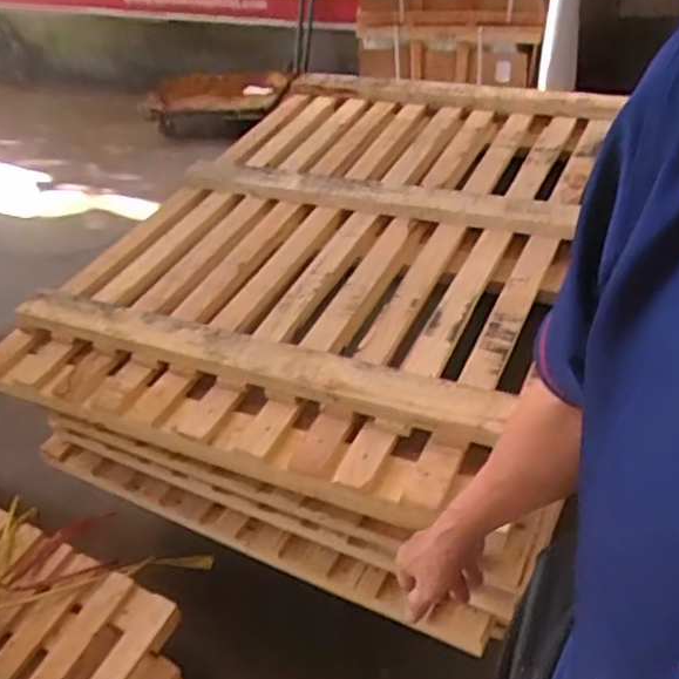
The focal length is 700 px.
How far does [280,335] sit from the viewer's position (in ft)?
3.869

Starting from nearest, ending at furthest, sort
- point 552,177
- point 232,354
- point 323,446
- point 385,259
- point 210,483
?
point 323,446
point 232,354
point 210,483
point 385,259
point 552,177

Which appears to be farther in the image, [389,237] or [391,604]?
[389,237]

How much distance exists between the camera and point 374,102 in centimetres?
199.1

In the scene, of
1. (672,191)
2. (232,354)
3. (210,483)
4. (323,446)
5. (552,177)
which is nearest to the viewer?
(672,191)

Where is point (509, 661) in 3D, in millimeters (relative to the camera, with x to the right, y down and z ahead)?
(123, 232, 491)

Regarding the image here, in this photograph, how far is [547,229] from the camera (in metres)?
1.366

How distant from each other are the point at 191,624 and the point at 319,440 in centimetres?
63.6

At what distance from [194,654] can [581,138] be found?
56.87 inches

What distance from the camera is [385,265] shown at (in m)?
1.338

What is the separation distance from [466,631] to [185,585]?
61.1 cm

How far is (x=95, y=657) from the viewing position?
1.215 m

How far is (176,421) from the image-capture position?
1053mm

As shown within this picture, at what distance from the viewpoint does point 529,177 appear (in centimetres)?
155.3

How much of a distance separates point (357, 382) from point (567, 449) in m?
0.531

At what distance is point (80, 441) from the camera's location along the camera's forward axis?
4.560ft

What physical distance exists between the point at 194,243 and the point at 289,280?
10.29 inches

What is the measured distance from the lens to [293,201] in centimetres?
157.6

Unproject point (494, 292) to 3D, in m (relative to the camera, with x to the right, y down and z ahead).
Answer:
(0.276, -0.083, 1.251)

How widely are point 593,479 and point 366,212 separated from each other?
1.264 metres

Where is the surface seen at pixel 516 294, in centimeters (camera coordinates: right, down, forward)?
(30.8, -7.7, 122.1)

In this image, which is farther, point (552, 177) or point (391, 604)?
point (552, 177)

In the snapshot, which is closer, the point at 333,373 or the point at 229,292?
the point at 333,373
